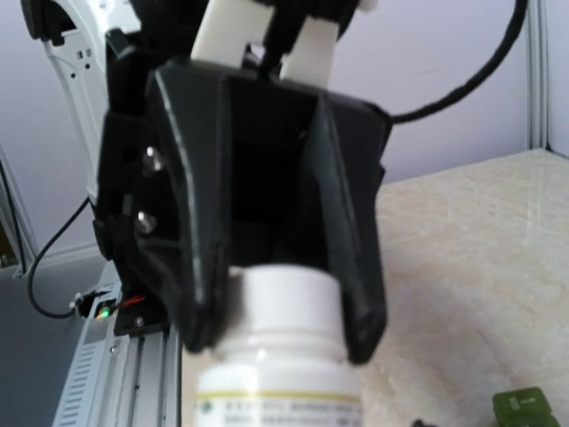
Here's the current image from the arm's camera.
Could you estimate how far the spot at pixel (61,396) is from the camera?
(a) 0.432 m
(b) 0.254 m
a

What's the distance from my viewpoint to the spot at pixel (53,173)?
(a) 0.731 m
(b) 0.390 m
a

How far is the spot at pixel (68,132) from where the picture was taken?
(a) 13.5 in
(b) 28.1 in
b

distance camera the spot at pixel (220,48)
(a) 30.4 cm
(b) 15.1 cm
b

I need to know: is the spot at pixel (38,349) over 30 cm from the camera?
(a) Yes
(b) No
a

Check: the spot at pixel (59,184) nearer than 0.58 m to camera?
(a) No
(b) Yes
a

